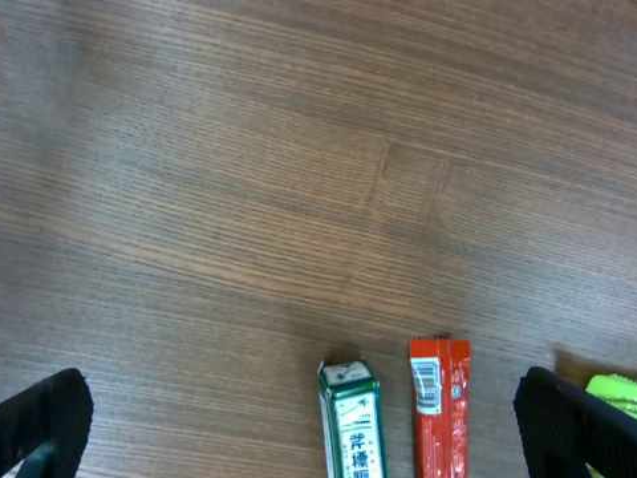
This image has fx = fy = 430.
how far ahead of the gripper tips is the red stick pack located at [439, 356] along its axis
~122 millimeters
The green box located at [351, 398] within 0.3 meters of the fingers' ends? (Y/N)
Y
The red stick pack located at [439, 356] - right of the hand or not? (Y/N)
Y
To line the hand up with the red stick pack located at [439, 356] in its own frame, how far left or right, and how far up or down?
right 77 millimeters / down 97 millimeters
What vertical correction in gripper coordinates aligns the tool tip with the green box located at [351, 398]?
down 99 millimeters
